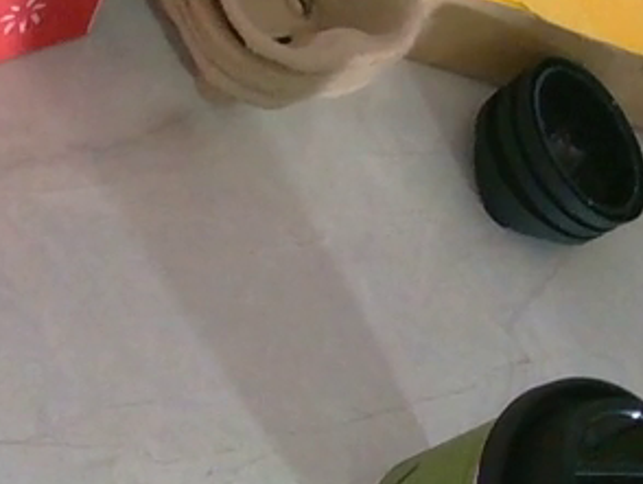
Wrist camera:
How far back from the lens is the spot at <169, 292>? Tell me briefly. It's about 34.4 cm away.
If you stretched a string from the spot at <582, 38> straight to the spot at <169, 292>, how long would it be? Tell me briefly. Close to 24.6 cm.
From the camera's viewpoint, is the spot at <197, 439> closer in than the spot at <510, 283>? yes
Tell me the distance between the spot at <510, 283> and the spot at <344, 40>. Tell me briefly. My estimate is 15.6 cm.
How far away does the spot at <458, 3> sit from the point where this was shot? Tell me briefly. Around 41.3 cm.
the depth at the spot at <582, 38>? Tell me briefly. Approximately 43.8 cm.
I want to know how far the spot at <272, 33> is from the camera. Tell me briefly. Roughly 37.7 cm from the viewpoint.
